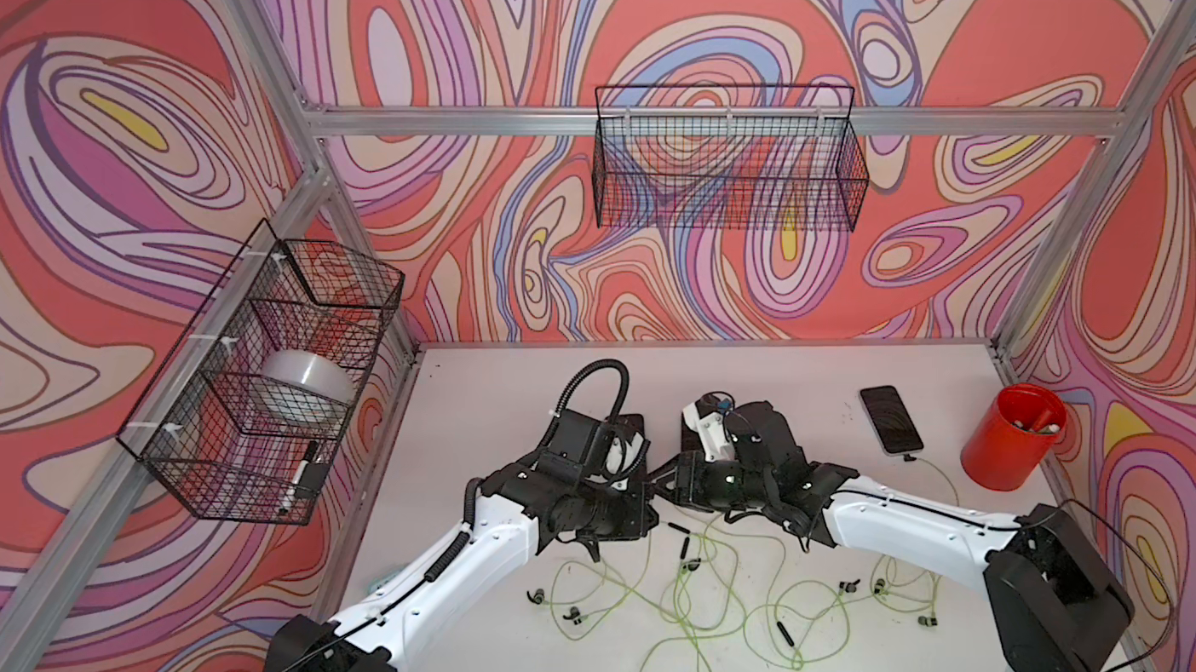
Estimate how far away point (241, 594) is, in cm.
80.5
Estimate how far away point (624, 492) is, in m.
0.75
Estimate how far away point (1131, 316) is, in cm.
91.0
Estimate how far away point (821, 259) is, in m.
1.13
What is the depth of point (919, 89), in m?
0.91
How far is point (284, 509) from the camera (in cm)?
70.1
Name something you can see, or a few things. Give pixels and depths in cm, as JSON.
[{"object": "green earphone cable", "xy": [774, 603], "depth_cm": 89.9}, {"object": "white tape roll in basket", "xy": [313, 371], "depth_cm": 75.4}, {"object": "green earphone cable", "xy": [926, 616], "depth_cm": 88.6}, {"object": "red cylindrical cup", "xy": [1022, 423], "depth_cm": 101.3}]
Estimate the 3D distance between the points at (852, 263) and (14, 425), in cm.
110.3
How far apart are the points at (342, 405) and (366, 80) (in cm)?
48.5
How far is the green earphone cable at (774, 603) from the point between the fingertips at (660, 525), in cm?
21.8
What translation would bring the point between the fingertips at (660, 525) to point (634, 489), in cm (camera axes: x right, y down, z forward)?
-2.9, -5.9, -8.3
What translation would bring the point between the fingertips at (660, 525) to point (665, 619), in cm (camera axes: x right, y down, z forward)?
0.6, 14.4, 5.6
